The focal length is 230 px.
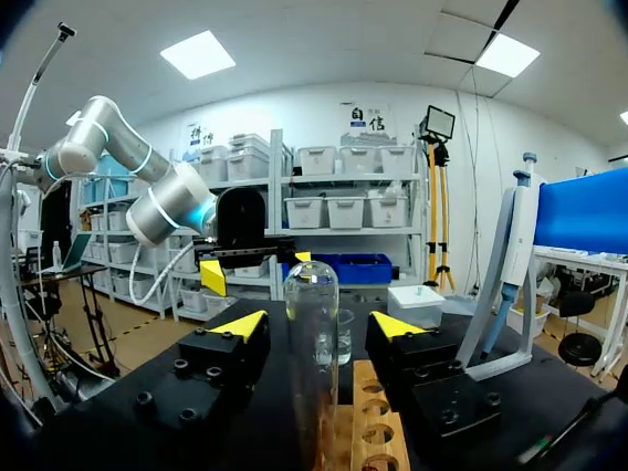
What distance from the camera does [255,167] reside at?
1.968 meters

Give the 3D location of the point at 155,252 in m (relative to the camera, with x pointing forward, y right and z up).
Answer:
(2.021, -1.654, -0.187)

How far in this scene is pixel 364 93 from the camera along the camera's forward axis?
2216mm

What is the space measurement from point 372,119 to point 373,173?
87.3 cm

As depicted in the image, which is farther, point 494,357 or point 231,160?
point 231,160

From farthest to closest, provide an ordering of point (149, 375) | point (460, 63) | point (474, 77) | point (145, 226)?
point (474, 77), point (460, 63), point (145, 226), point (149, 375)

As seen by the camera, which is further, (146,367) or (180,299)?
(180,299)

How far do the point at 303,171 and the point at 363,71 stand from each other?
1.411 metres

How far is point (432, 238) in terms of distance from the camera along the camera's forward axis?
5.066 feet

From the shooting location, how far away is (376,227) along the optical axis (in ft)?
5.629

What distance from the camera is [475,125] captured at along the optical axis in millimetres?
2026

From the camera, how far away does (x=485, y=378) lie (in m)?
0.219

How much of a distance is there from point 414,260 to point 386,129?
1.376 m

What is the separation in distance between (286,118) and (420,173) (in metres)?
1.558

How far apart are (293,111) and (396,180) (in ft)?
4.950

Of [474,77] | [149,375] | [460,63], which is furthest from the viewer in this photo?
[474,77]

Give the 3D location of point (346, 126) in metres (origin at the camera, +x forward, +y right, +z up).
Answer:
(2.260, 0.340, 1.149)

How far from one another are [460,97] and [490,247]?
1813 millimetres

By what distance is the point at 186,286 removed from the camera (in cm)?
228.7

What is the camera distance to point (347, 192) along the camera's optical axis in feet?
7.274

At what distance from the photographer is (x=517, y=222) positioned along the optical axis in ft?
0.548

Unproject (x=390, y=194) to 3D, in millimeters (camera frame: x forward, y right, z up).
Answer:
(1564, 540, 291)

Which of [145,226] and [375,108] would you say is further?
[375,108]
